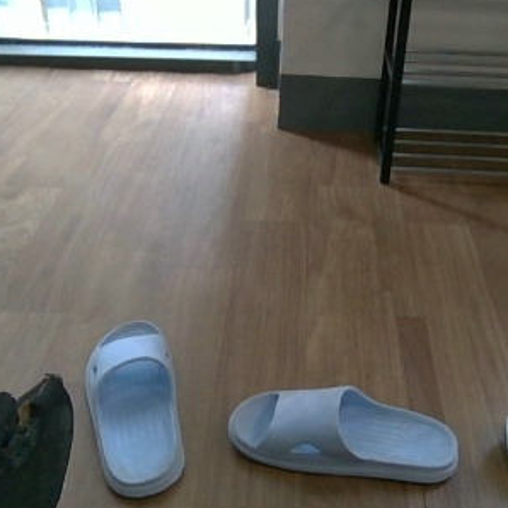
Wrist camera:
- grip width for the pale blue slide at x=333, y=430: 0.09 m
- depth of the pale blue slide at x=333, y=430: 0.67 m
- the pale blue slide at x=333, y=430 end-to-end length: 0.24 m
